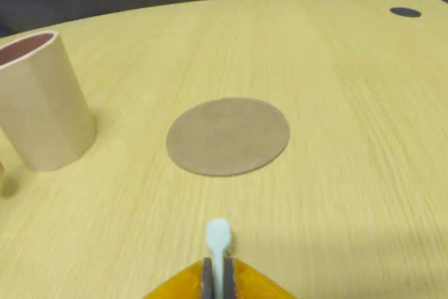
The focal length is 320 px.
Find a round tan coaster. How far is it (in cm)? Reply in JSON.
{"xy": [228, 135], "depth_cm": 23.1}
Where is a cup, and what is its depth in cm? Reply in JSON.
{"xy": [23, 75], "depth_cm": 17.6}
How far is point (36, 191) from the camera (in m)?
0.20
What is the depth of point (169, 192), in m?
0.19
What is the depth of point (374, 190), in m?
0.17
